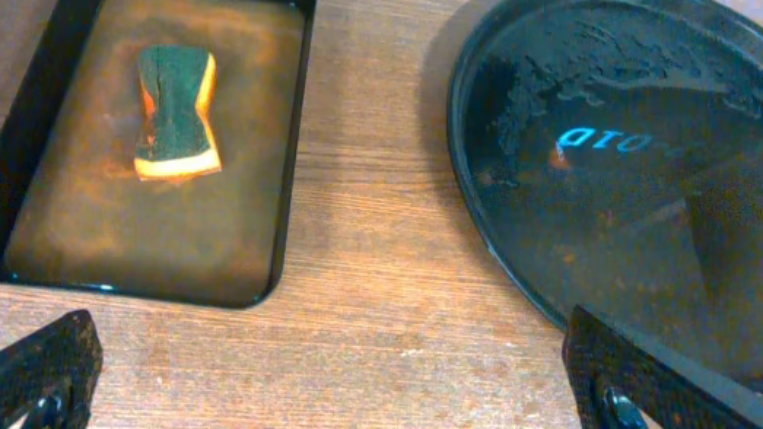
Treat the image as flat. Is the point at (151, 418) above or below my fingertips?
Below
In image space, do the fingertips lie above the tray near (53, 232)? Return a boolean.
False
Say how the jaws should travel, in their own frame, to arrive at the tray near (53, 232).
Left 0.184 m, down 0.102 m, forward 0.186 m
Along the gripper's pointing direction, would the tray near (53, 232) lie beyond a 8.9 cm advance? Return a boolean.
True
